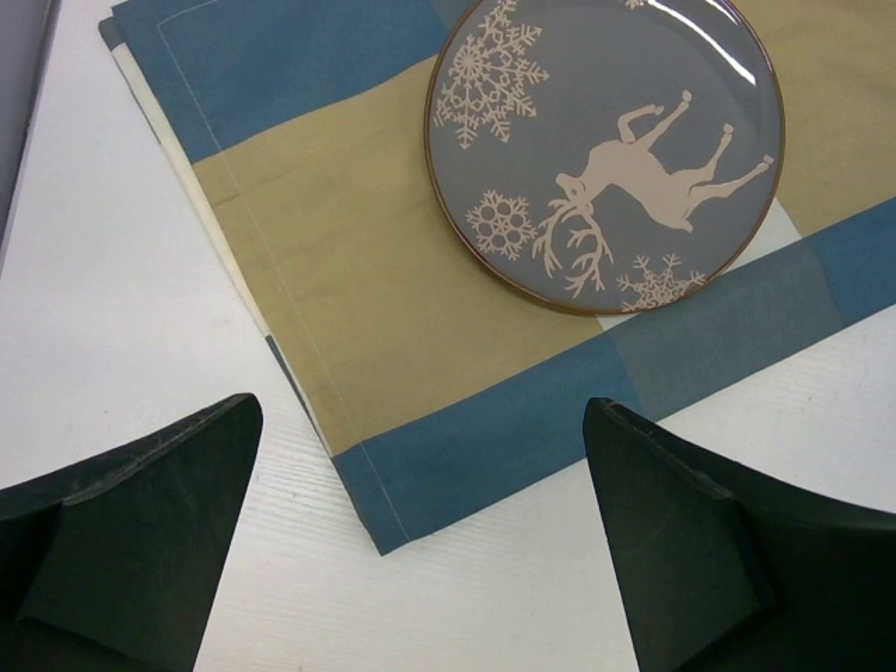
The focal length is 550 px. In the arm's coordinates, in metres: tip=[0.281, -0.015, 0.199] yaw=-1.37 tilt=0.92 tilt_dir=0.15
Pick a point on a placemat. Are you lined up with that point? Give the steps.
Placemat: pixel (445, 388)
Where the gripper would land if lowered vertically: (414, 384)
Error right in the image ≈ 0.019 m
Error up in the image ≈ -0.003 m
Image right, in the arm's axes = (cos(yaw), sin(yaw)) = (cos(-1.37), sin(-1.37)) = (0.199, -0.980)
Image up, in the arm's axes = (-sin(yaw), cos(yaw)) = (0.980, 0.199)
Move = error right × image right + error up × image up = 0.019 × (0.199, -0.980) + (-0.003) × (0.980, 0.199) = (0.001, -0.019) m
Goal = tip + move = (0.281, -0.015) + (0.001, -0.019) = (0.282, -0.034) m
Length of the move = √(0.001² + (-0.019)²) = 0.019 m
Lined up (within 0.02 m)? 0.019 < 0.02, so yes
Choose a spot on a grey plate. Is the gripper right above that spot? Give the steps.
Grey plate: pixel (605, 133)
Where the gripper would land if lowered vertically: (414, 384)
Error right in the image ≈ 0.114 m
Error up in the image ≈ 0.152 m
Image right, in the arm's axes = (cos(yaw), sin(yaw)) = (cos(-1.37), sin(-1.37)) = (0.199, -0.980)
Image up, in the arm's axes = (-sin(yaw), cos(yaw)) = (0.980, 0.199)
Move = error right × image right + error up × image up = 0.114 × (0.199, -0.980) + 0.152 × (0.980, 0.199) = (0.172, -0.081) m
Goal = tip + move = (0.281, -0.015) + (0.172, -0.081) = (0.453, -0.096) m
Length of the move = √(0.172² + (-0.081)²) = 0.190 m
Lined up (within 0.02 m)? 0.190 ≥ 0.02, so no
